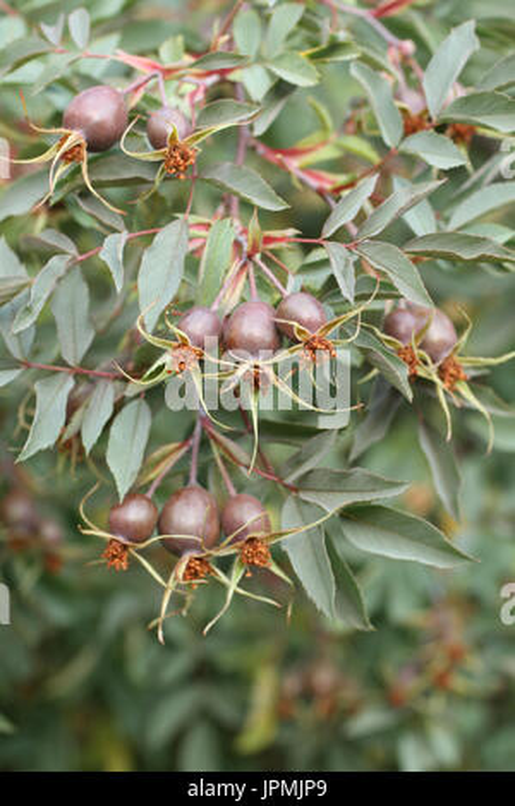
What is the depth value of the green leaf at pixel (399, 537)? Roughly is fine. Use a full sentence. Relative to the camera, the green leaf at pixel (399, 537) sits at a depth of 328 mm.
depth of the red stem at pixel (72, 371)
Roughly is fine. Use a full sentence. The range from the camera to the red stem at pixel (72, 371) is 337 mm.
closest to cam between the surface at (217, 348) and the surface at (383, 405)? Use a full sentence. The nearer to the camera, of the surface at (217, 348) and the surface at (383, 405), is the surface at (217, 348).
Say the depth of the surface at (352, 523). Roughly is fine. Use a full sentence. Relative to the camera, the surface at (352, 523) sits at a depth of 337 mm.
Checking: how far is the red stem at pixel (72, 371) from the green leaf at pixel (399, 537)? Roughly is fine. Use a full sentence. Between the red stem at pixel (72, 371) and the green leaf at pixel (399, 537), the distance is 86 mm.
